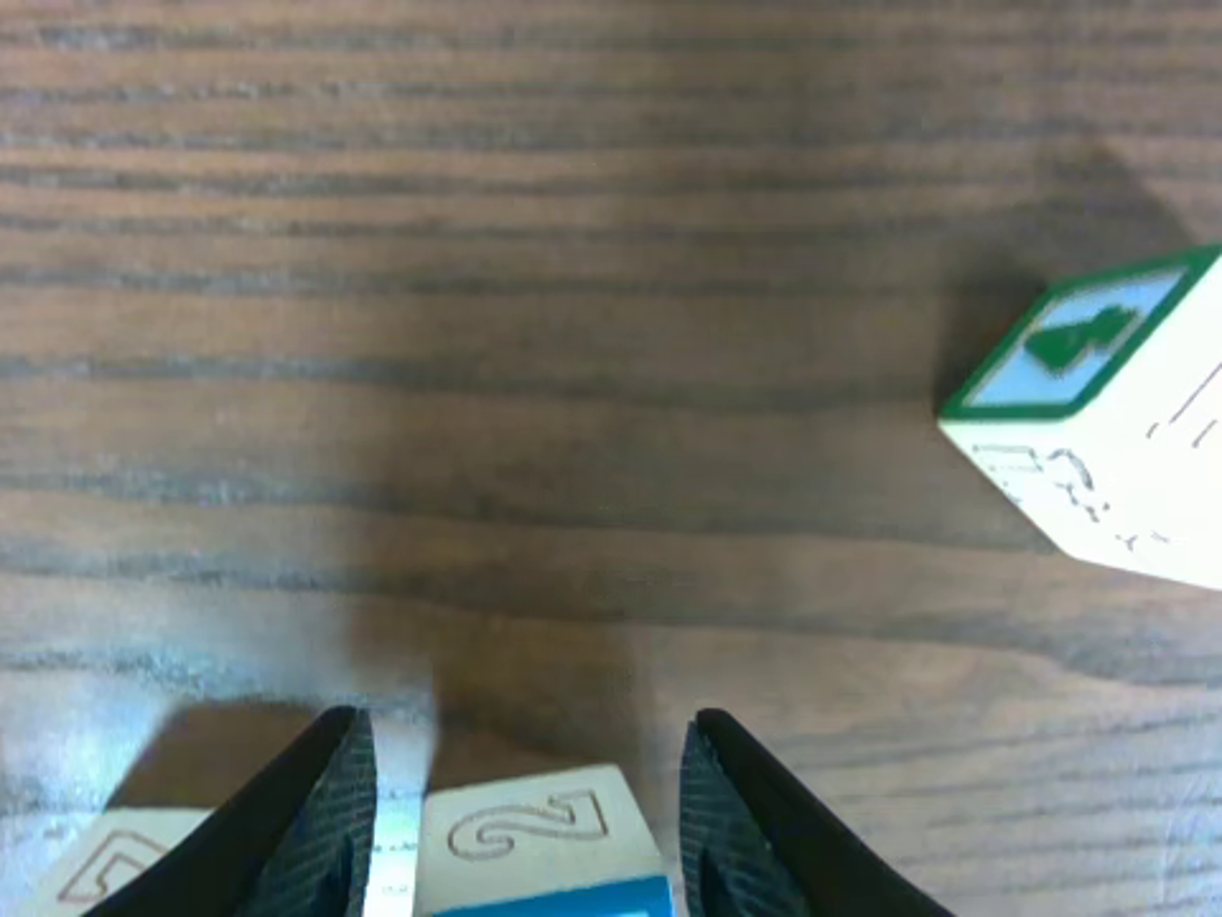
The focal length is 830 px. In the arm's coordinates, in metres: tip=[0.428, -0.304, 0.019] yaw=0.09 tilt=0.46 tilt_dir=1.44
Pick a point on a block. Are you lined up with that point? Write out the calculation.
Block: pixel (1139, 416)
Where the gripper would land: (495, 689)
Gap right in the picture ≈ 0.072 m
Gap up in the picture ≈ 0.040 m
Picture right, in the arm's axes = (cos(yaw), sin(yaw)) = (cos(0.09), sin(0.09)) = (0.996, 0.090)
Picture up, in the arm's axes = (-sin(yaw), cos(yaw)) = (-0.090, 0.996)
Move = gap right × picture right + gap up × picture up = 0.072 × (0.996, 0.090) + 0.040 × (-0.090, 0.996) = (0.068, 0.046) m
New position = tip + move = (0.428, -0.304) + (0.068, 0.046) = (0.496, -0.258) m
Distance to move = √(0.068² + 0.046²) = 0.082 m
Lined up (within 0.02 m)? 0.082 ≥ 0.02, so no
